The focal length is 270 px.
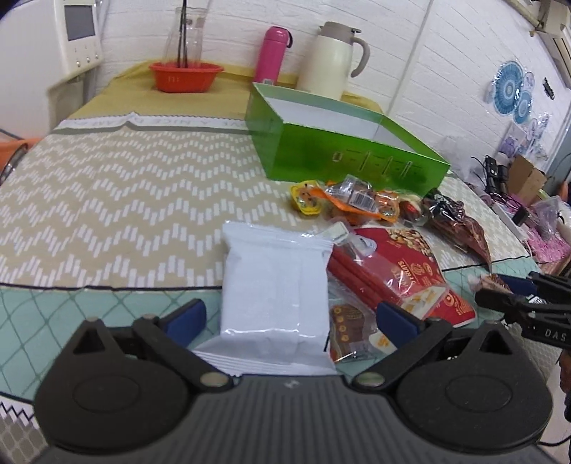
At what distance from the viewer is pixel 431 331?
82 millimetres

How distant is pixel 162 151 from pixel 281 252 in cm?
21.9

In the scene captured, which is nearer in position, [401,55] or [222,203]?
[222,203]

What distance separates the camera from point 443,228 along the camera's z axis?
0.293 metres

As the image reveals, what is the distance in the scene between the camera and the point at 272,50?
555 millimetres

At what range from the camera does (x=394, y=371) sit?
2.46 inches

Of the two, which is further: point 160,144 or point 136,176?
point 160,144

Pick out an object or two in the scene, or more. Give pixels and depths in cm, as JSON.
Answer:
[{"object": "white packet", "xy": [274, 278], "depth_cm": 15.0}, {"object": "cream jug", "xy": [332, 56], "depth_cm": 57.0}, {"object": "pink bottle", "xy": [271, 54], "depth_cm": 56.2}, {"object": "green box", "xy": [350, 157], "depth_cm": 29.4}, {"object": "red bowl", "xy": [181, 76], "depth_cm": 45.6}]

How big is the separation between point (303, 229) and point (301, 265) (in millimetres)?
83

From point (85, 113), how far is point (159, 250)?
384 millimetres

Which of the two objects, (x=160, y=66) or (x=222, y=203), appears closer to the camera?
(x=222, y=203)

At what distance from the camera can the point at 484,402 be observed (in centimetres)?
4.1

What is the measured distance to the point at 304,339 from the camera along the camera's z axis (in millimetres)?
125

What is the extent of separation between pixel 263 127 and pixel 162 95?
0.327 m

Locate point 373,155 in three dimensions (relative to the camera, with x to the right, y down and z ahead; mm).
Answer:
(95, -98, 300)

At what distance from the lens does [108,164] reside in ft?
0.757

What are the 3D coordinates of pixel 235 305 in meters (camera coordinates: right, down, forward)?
(-0.031, 0.035, 0.132)

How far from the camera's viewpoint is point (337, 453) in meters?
0.037
